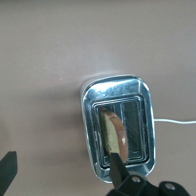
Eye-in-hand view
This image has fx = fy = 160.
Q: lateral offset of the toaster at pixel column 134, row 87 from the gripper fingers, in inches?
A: Should be 5.5 in right.
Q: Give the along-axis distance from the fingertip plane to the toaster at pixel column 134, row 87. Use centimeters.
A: Estimated 18.4 cm.
